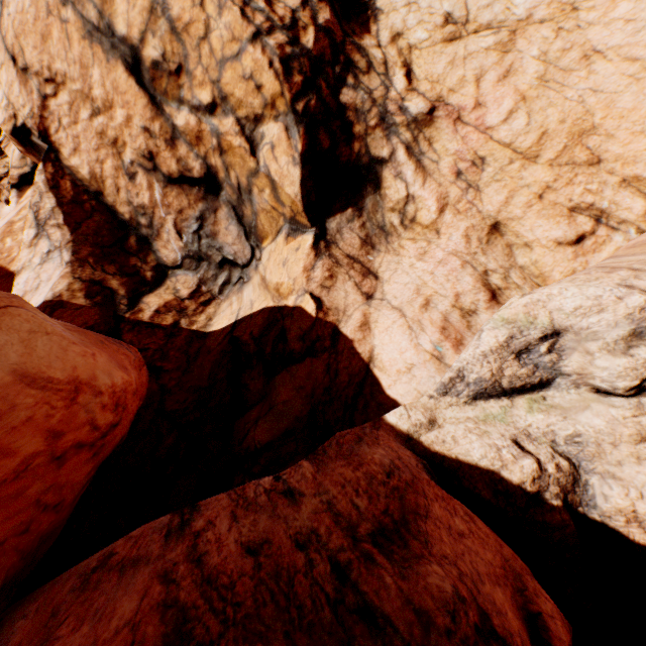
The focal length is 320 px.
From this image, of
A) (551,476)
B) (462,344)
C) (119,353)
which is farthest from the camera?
(462,344)

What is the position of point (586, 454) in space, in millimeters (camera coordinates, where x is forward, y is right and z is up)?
(5836, 4769, -2380)

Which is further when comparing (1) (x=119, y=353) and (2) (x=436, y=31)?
(2) (x=436, y=31)

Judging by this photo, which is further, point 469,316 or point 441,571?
point 469,316

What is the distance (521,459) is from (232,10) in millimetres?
13855

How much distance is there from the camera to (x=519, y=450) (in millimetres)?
5961

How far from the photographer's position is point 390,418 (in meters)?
6.64

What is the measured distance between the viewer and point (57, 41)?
39.1 feet

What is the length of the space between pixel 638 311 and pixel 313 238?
336 inches

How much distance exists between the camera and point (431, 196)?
34.4ft

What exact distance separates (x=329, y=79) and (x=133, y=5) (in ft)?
22.4

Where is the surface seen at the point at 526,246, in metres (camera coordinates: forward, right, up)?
(9.25, 5.82, 2.18)

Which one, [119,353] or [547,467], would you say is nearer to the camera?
[547,467]

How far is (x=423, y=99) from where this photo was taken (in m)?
10.5

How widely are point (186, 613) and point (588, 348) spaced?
23.8 ft

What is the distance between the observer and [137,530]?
5289 mm

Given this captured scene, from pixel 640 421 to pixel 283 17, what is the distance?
44.2 ft

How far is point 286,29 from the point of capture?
9766mm

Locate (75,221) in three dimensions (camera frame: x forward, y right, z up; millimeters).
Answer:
(13117, -10063, 4120)

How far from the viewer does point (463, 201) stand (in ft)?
32.9

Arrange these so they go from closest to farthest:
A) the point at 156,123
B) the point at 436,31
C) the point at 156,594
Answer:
the point at 156,594, the point at 436,31, the point at 156,123

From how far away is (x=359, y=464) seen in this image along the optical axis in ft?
16.1

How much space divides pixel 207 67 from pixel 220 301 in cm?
824
